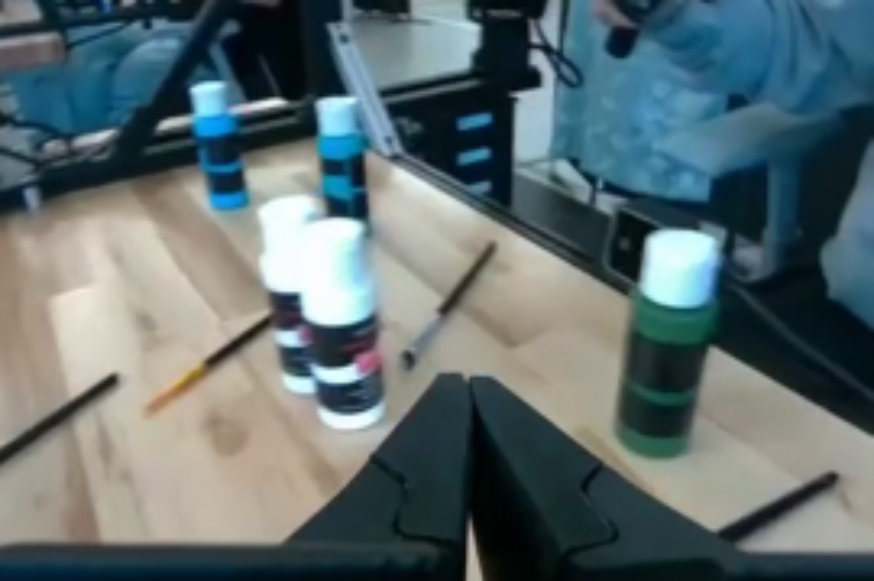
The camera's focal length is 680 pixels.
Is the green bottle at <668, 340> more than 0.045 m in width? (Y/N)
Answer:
N
